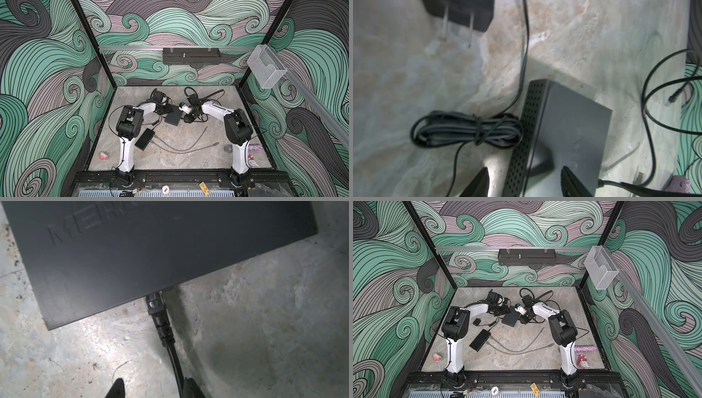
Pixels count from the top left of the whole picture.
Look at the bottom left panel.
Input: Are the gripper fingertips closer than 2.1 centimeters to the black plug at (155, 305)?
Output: No
